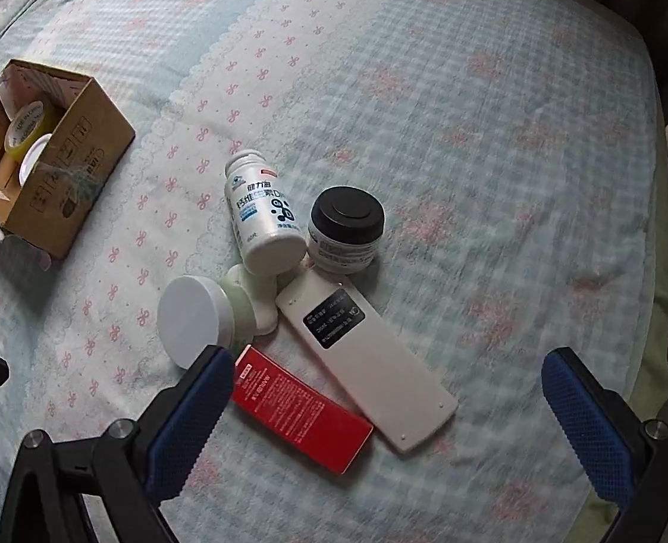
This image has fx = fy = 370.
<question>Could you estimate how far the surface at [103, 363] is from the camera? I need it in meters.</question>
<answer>0.285 meters</answer>
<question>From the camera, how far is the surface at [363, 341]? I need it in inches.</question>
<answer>10.0 inches</answer>
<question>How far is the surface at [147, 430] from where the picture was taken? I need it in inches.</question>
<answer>2.9 inches</answer>
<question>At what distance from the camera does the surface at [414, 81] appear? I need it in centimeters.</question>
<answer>32.5 centimeters</answer>
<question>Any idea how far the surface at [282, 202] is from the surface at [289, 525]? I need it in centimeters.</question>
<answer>24.9 centimeters</answer>
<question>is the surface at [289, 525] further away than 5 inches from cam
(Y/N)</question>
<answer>Y</answer>
